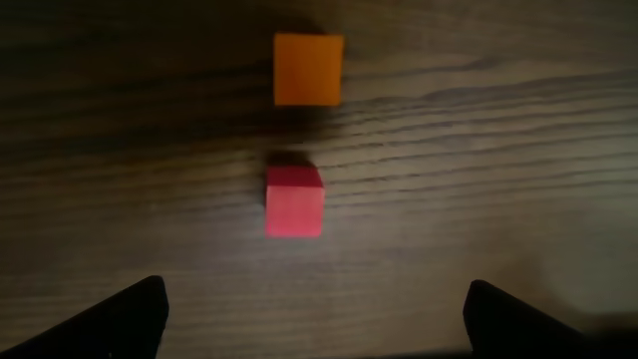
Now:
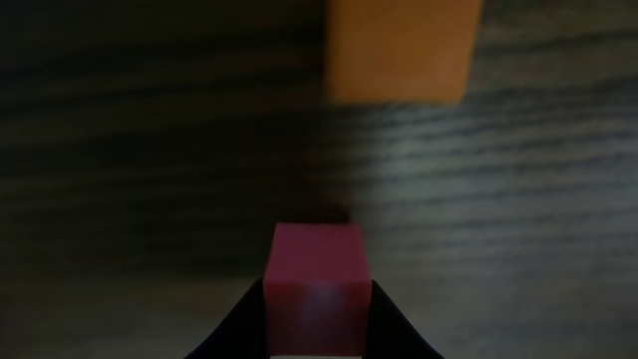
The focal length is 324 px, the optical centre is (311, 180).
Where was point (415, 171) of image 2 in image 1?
[330, 146]
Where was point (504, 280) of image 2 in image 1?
[394, 216]
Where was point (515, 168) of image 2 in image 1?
[389, 143]
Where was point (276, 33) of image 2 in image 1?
[246, 68]
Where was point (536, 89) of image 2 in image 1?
[394, 97]
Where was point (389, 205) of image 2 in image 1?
[317, 168]
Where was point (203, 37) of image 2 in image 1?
[205, 70]
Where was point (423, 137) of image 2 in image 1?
[333, 125]
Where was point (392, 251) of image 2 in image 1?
hidden
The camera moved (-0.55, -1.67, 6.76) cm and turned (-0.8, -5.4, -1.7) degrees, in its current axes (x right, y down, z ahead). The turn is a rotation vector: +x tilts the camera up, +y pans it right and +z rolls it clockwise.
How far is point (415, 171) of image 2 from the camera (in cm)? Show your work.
Match in image 1: (330, 146)
Lens distortion: small
With the camera's turn undone = (330, 146) rotated by (0.8, 5.4, 1.7) degrees = (362, 142)
Shift in x = 362 - 415 = -53 px
Pixels from centre = 362 - 311 = 51 px
Depth = (focal length · move right - pixels from centre · move ahead) / shift = (324 · (-0.55) - 51 · 6.76) / (-53) = (-178.2 - 344.76) / (-53) = -522.96 / (-53) = 9.9 cm
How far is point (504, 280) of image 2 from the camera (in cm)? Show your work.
Match in image 1: (394, 216)
Lens distortion: small
With the camera's turn undone = (394, 216) rotated by (0.8, 5.4, 1.7) degrees = (426, 215)
Shift in x = 426 - 504 = -78 px
Pixels from centre = 426 - 311 = 115 px
Depth = (focal length · move right - pixels from centre · move ahead) / shift = (324 · (-0.55) - 115 · 6.76) / (-78) = (-178.2 - 777.4) / (-78) = -955.6 / (-78) = 12.3 cm
